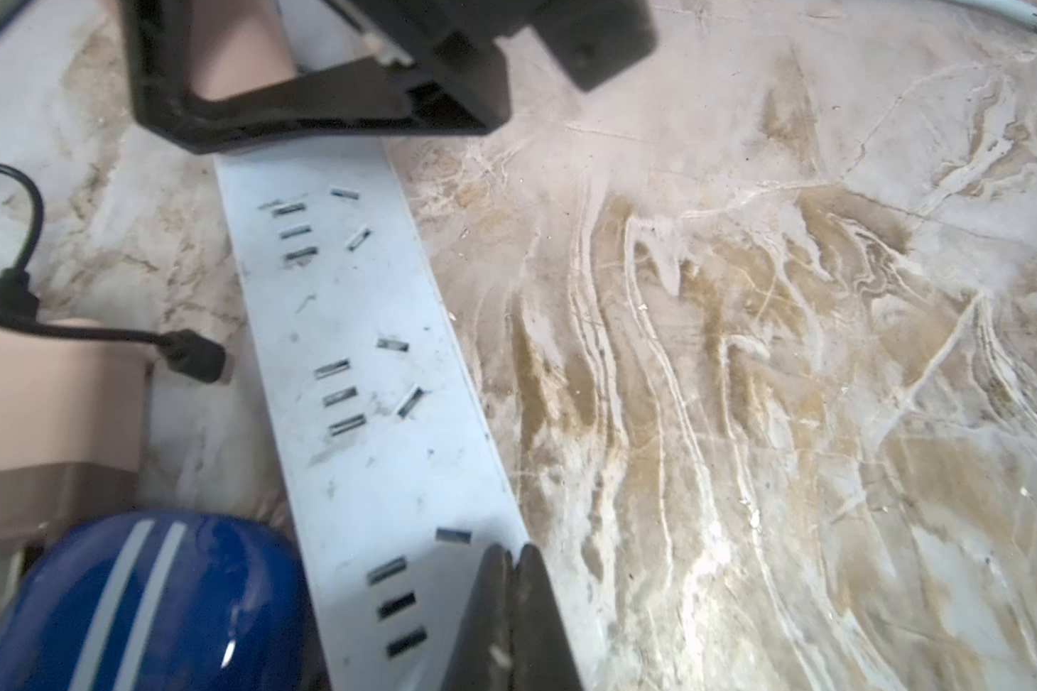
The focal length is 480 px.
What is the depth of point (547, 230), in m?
0.161
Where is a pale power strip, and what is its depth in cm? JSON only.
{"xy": [359, 334], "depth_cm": 11.4}
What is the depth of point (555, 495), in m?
0.130
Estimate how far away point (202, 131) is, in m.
0.106
